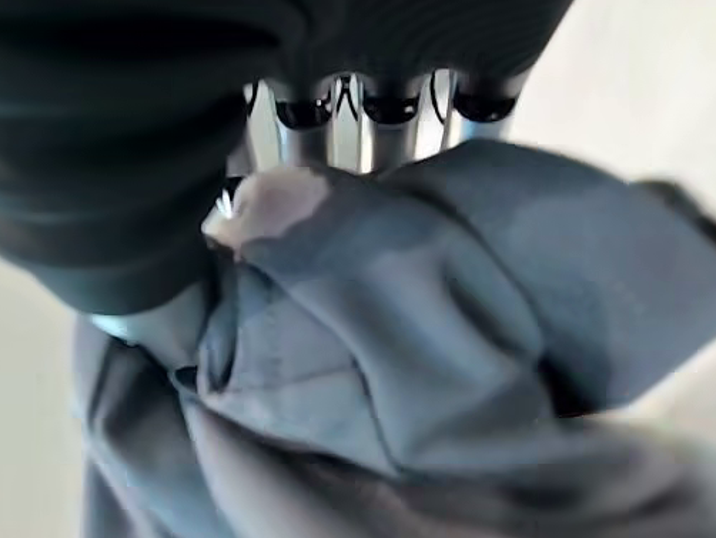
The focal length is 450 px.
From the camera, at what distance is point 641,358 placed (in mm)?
72

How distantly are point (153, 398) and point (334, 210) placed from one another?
0.05 metres

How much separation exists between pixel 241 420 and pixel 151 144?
0.152ft

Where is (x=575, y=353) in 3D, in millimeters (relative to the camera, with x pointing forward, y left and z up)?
(74, -35, -14)

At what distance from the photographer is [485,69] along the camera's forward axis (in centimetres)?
7.2

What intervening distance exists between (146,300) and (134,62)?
38 millimetres

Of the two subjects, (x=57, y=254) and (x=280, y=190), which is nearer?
(x=57, y=254)

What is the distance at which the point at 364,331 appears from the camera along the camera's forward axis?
0.07 meters

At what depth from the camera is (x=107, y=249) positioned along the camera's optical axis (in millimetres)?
61

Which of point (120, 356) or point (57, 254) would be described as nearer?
point (57, 254)

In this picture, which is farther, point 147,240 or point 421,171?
point 421,171

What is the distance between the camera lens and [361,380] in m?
0.07

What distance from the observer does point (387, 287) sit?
75mm

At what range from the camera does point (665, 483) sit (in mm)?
83

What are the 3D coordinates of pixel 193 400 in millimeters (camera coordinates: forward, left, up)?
(78, 30, -24)

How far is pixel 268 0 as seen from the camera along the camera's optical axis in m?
0.05

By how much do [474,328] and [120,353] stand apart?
63 millimetres

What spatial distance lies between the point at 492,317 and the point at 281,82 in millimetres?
51

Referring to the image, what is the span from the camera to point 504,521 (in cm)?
7.9

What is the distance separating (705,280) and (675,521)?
1.83 inches

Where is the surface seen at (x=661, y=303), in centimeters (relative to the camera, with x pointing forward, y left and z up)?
(7.1, -4.6, -0.5)
